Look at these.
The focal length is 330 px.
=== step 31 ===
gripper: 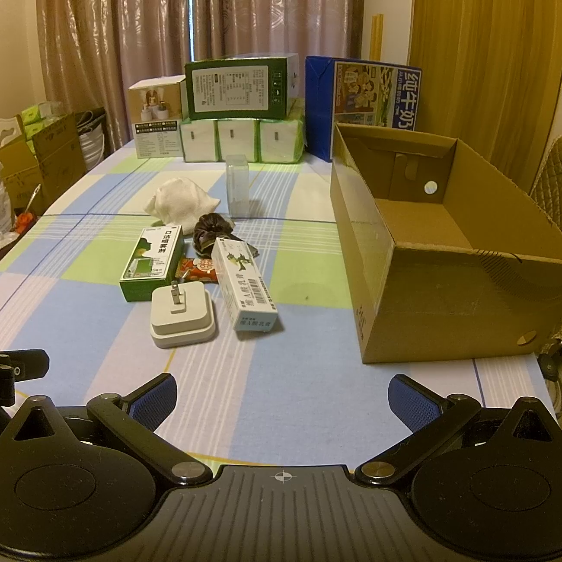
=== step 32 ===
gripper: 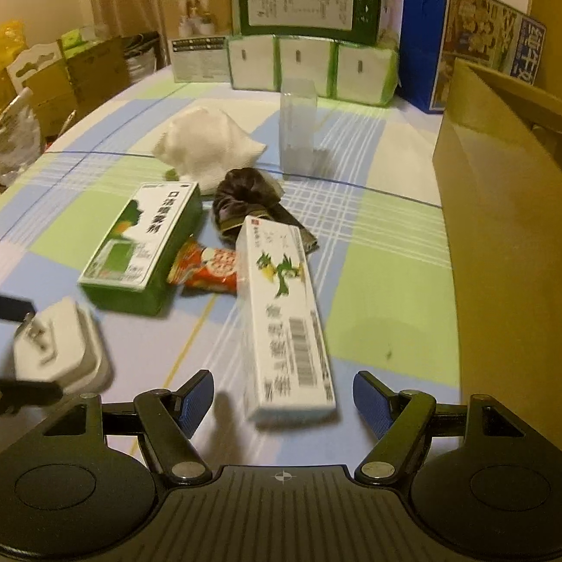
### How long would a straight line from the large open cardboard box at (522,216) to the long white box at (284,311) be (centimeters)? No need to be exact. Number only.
13

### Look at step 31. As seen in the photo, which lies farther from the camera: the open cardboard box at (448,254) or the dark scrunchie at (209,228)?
dark scrunchie

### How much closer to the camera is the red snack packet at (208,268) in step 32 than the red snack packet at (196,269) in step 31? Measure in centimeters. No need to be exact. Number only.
15

